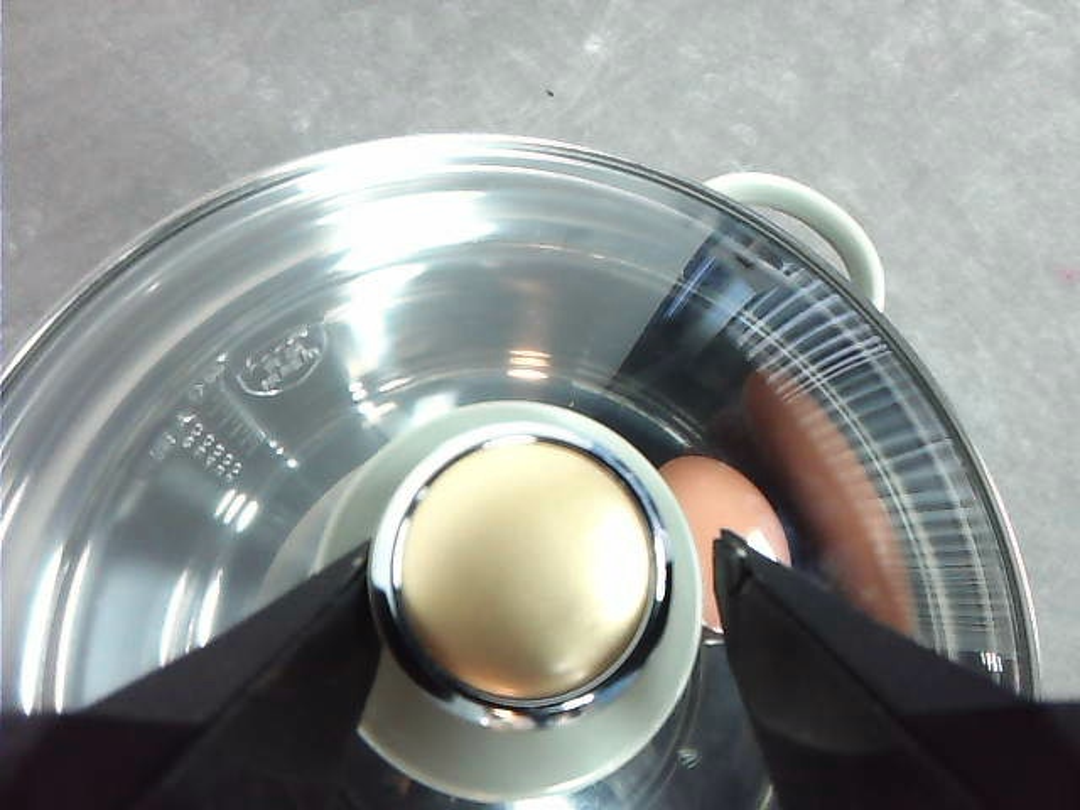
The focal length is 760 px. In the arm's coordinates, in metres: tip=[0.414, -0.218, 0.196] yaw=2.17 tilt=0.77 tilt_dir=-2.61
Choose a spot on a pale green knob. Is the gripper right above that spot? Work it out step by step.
Pale green knob: pixel (527, 566)
Spot straight below the gripper: (551, 560)
Gap right in the picture ≈ -0.004 m
Gap up in the picture ≈ -0.004 m
Picture right, in the arm's axes = (cos(yaw), sin(yaw)) = (cos(2.17), sin(2.17)) = (-0.564, 0.826)
Picture up, in the arm's axes = (-sin(yaw), cos(yaw)) = (-0.826, -0.564)
Move = gap right × picture right + gap up × picture up = -0.004 × (-0.564, 0.826) + (-0.004) × (-0.826, -0.564) = (0.006, -0.001) m
New position = tip + move = (0.414, -0.218) + (0.006, -0.001) = (0.420, -0.219) m
Distance to move = √(0.006² + (-0.001)²) = 0.006 m
Lined up (within 0.02 m)? 0.006 < 0.02, so yes
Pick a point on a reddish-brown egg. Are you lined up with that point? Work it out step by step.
Reddish-brown egg: pixel (729, 508)
Spot straight below the gripper: (551, 560)
Gap right in the picture ≈ 0.063 m
Gap up in the picture ≈ 0.039 m
Picture right, in the arm's axes = (cos(yaw), sin(yaw)) = (cos(2.17), sin(2.17)) = (-0.564, 0.826)
Picture up, in the arm's axes = (-sin(yaw), cos(yaw)) = (-0.826, -0.564)
Move = gap right × picture right + gap up × picture up = 0.063 × (-0.564, 0.826) + 0.039 × (-0.826, -0.564) = (-0.068, 0.030) m
New position = tip + move = (0.414, -0.218) + (-0.068, 0.030) = (0.346, -0.188) m
Distance to move = √((-0.068)² + 0.030²) = 0.074 m
Lined up (within 0.02 m)? 0.074 ≥ 0.02, so no
